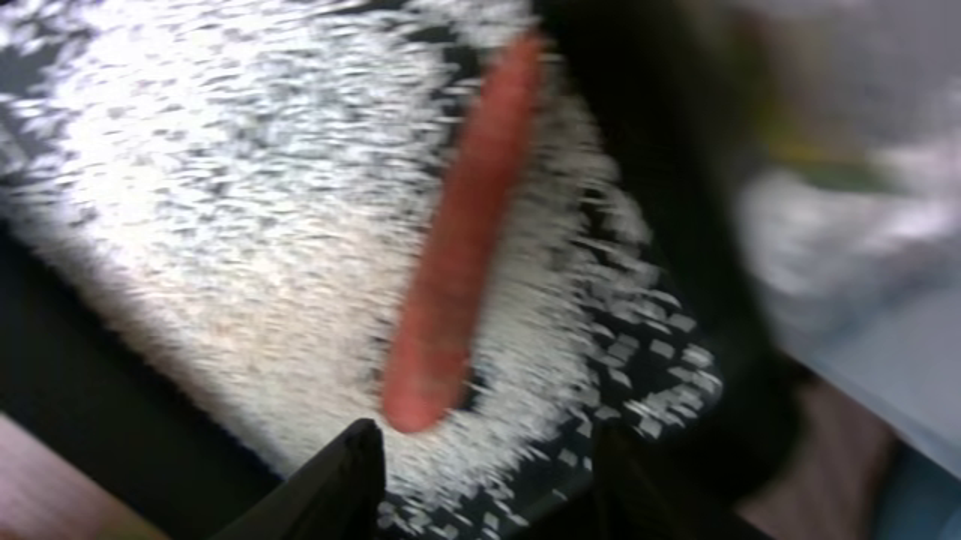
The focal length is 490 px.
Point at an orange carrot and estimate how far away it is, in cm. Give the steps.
Location: (428, 362)
Edge pixels: (412, 430), (512, 43)
Span in pixels = sqrt((512 - 412)^2 + (430 - 43)^2) = 400 px
Actual span ≈ 12.3 cm
Distance = focal length * actual span / span in pixels = 490 * 12.3 / 400 = 15.1 cm
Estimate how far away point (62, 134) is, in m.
0.14
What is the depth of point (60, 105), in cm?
13.3
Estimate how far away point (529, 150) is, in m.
0.16
